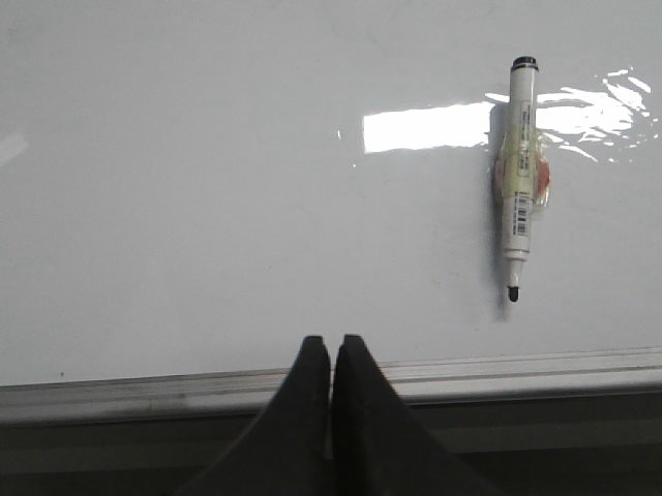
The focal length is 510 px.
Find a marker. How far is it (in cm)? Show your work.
Location: (518, 191)
Opposite edges: (516, 300), (522, 57)
Span in pixels = sqrt((522 - 516)^2 + (300 - 57)^2) = 243 px
Actual span ≈ 13.4 cm
Depth = focal length * actual span / span in pixels = 510 * 13.4 / 243 = 28.1 cm
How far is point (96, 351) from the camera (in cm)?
27.3
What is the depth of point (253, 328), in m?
0.28
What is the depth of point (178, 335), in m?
0.28
